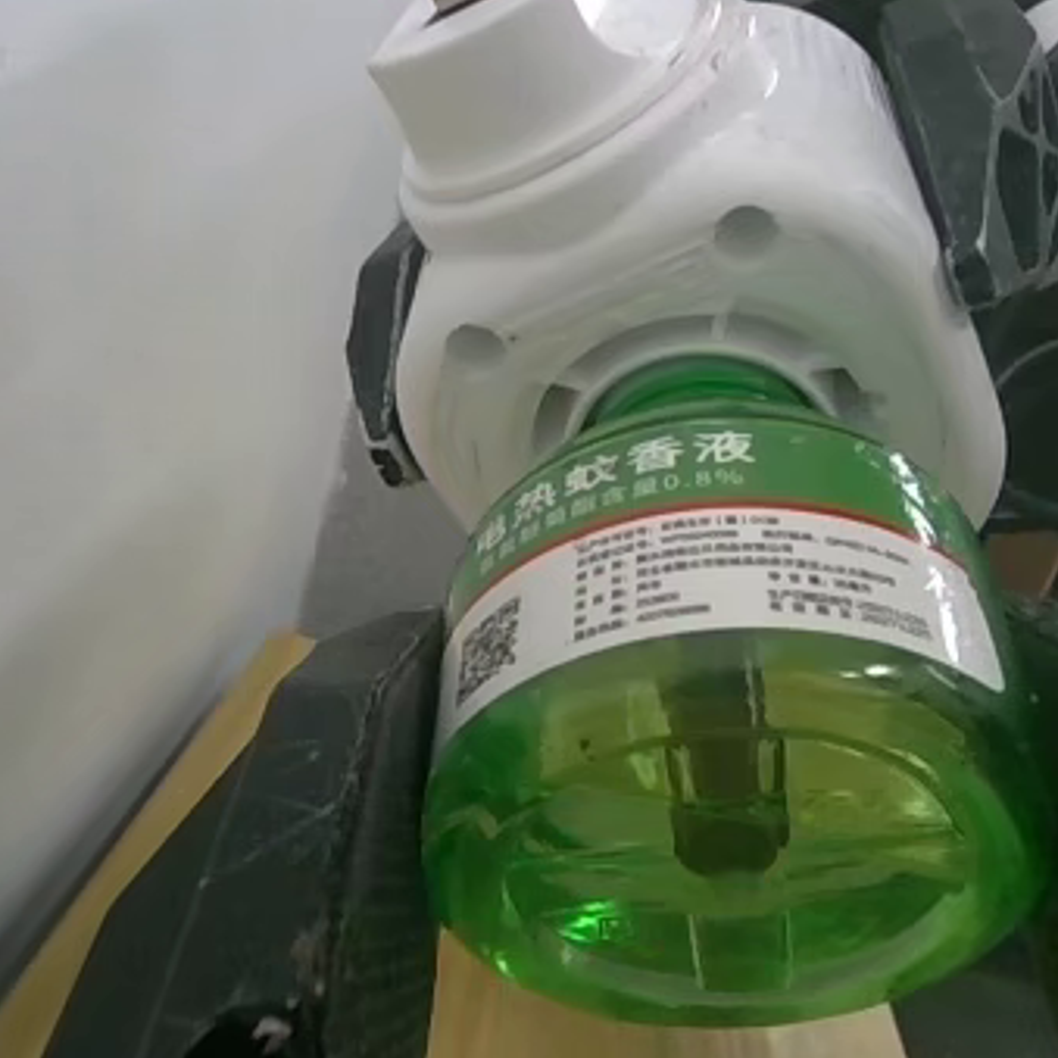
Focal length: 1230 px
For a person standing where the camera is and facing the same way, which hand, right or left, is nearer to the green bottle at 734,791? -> right
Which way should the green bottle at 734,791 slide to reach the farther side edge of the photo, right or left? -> left
